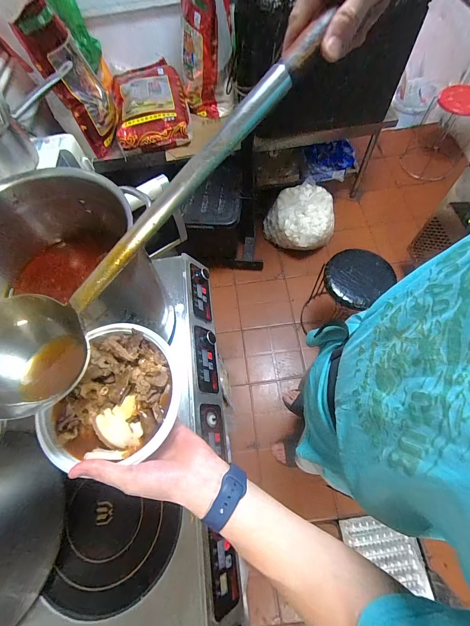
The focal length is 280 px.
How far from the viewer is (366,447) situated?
0.308m

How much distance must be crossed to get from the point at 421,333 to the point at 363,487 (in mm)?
183

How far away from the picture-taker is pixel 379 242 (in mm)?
2139

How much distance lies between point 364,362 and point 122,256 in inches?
11.50

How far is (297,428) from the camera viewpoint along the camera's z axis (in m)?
1.355

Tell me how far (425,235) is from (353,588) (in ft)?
5.191

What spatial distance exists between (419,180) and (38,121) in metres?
2.294

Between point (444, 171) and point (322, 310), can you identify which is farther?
point (444, 171)

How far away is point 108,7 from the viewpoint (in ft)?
3.699

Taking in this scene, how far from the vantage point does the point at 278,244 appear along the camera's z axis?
173.6 cm

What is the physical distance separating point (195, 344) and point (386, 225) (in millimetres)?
2013

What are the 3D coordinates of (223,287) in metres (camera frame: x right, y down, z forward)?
(-0.066, -0.146, 1.651)

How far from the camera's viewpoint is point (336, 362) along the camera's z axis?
436 millimetres

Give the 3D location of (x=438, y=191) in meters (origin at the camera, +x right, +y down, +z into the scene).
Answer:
(1.422, -0.848, 1.987)

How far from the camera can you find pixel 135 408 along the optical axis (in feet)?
1.066

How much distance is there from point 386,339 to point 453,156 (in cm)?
251.8

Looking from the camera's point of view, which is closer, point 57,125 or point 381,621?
point 381,621

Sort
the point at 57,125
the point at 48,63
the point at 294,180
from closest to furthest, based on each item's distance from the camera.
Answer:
the point at 48,63 → the point at 57,125 → the point at 294,180

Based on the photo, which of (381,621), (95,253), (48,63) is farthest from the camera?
(48,63)

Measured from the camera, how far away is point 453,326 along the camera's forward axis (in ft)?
0.753

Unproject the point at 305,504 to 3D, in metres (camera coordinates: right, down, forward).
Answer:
(0.297, 0.809, 1.202)

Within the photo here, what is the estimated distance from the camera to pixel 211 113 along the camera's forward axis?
1.455m

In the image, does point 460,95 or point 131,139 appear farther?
point 460,95
